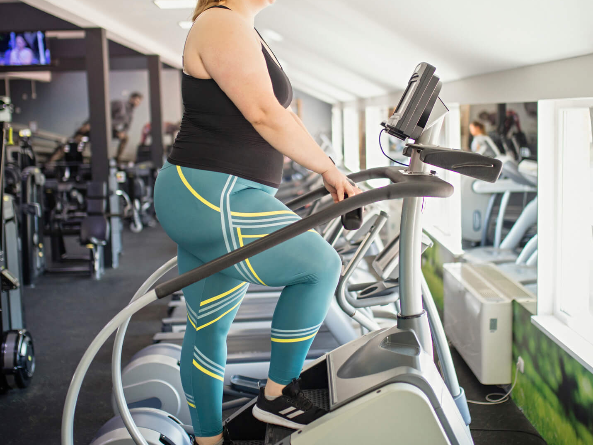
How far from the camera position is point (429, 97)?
1.66 meters

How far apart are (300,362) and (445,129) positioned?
3.44 metres

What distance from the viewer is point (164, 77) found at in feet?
49.2

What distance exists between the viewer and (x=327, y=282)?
167 cm

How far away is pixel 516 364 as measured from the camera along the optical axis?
3149 millimetres

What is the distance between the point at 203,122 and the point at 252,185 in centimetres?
22

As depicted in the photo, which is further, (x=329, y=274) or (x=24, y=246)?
(x=24, y=246)

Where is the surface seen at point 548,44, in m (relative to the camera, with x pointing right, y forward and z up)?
(1.00, 2.31, 0.70)

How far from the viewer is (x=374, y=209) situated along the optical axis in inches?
138

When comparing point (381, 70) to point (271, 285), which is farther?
point (381, 70)

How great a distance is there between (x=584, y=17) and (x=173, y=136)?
14094mm

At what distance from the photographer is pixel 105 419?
3.15m

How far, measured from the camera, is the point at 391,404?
5.29 ft

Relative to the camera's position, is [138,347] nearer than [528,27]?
No

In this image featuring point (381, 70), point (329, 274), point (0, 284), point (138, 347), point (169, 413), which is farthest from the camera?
point (381, 70)

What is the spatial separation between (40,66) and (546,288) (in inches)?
362

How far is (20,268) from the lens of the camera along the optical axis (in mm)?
3879

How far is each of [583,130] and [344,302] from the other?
4.65 ft

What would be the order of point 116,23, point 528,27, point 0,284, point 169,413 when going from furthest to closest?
point 116,23 > point 0,284 > point 169,413 > point 528,27

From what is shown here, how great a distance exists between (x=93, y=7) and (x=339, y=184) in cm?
554

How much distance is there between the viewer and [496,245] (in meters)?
5.76

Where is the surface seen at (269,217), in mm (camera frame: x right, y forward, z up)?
(-71, 1579, 15)

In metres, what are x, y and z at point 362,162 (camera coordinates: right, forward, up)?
(1.05, 9.40, 0.95)
